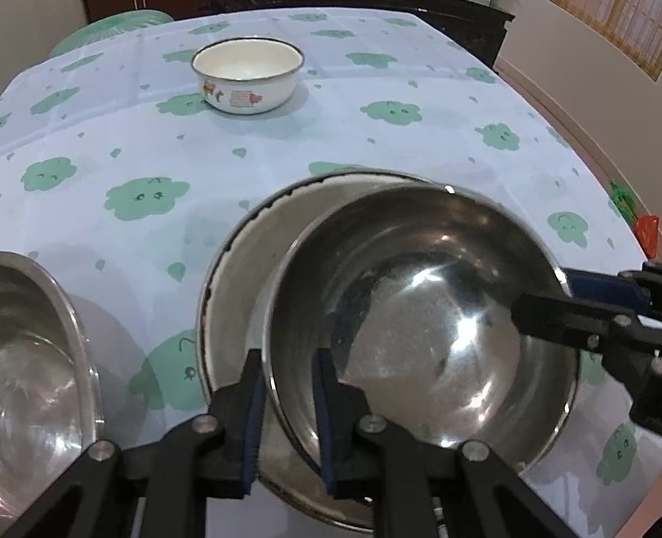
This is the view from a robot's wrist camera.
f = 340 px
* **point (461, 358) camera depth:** 14.7 cm
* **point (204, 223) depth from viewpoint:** 21.2 cm
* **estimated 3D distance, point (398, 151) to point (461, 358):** 19.6 cm
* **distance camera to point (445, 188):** 13.7 cm
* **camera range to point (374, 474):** 6.6 cm
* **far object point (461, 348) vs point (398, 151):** Point (398, 151)
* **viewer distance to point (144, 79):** 30.1 cm
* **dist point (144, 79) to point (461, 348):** 40.4 cm
